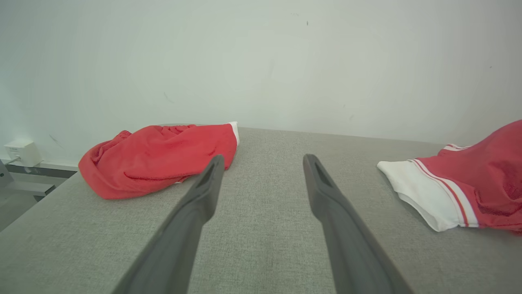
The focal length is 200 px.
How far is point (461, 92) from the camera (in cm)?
58.0
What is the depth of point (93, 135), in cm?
68.2
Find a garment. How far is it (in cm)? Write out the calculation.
Location: (149, 158)
Edge pixels: (81, 173), (238, 143)
Size in the image = √((238 − 81)² + (173 − 143)²) = 160 px
True size ≈ 22.5 cm
Distance from the camera = focal length × true size ÷ size in the image = 200 × 22.5 ÷ 160 = 28.1 cm
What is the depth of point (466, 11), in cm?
48.2
